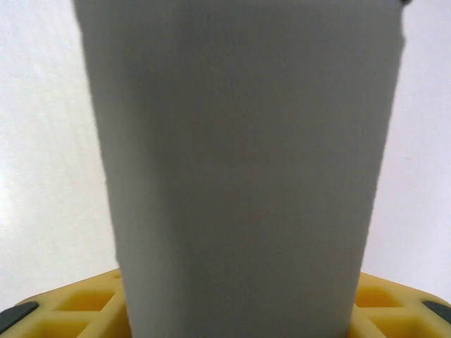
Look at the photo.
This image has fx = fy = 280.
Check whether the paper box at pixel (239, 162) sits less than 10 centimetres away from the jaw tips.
yes
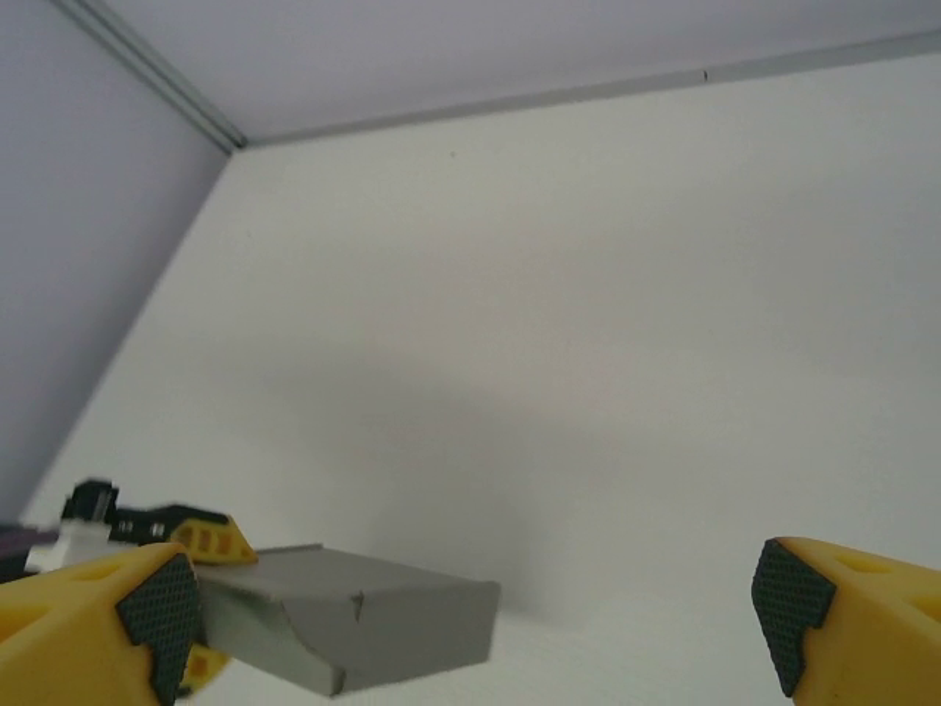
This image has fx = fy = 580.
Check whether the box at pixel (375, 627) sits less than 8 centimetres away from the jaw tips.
no
